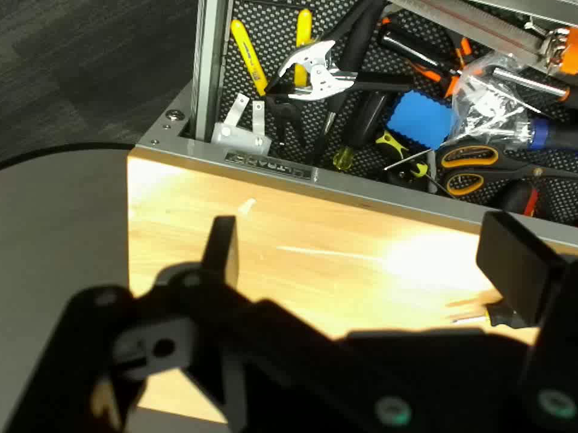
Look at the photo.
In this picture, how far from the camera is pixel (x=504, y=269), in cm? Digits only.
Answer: 14.4
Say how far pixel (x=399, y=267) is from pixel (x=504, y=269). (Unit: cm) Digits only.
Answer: 37.7
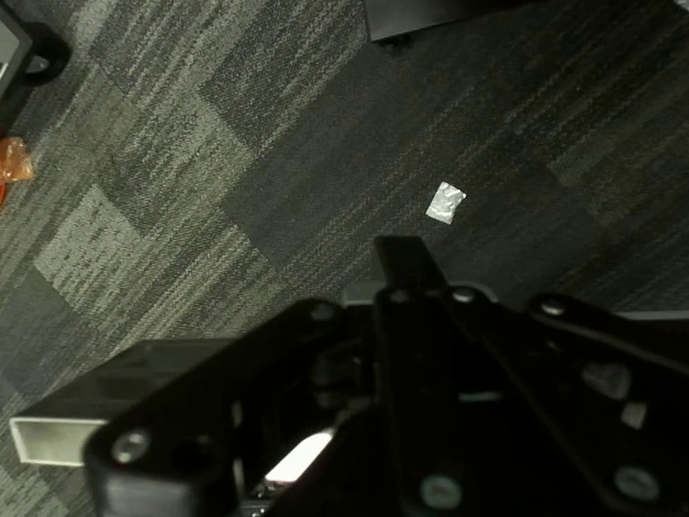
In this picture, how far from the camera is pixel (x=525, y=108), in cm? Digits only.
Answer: 103.3
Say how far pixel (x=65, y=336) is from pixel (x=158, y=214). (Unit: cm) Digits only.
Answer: 48.7
